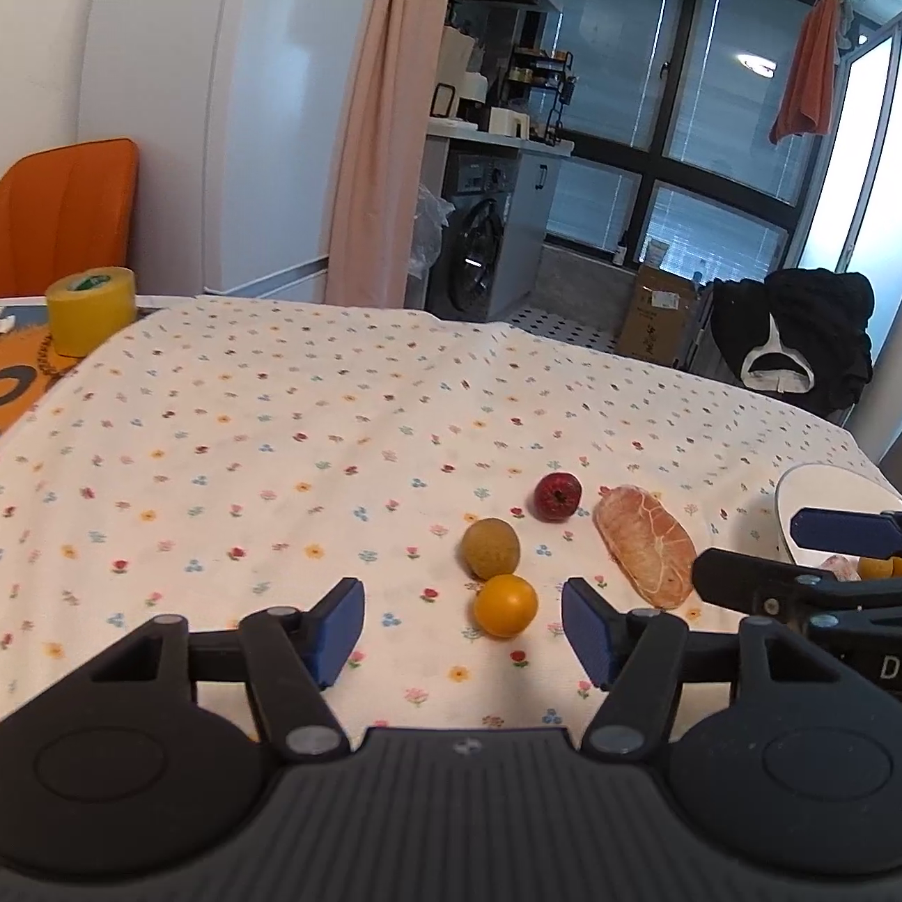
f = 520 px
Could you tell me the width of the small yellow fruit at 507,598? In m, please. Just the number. 0.023
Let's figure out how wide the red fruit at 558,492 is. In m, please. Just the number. 0.024
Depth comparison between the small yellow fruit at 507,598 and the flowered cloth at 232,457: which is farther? flowered cloth
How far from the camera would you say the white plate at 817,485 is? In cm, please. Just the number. 28.4
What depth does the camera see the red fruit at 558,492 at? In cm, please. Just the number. 25.6
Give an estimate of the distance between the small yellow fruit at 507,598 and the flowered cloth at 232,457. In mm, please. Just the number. 160
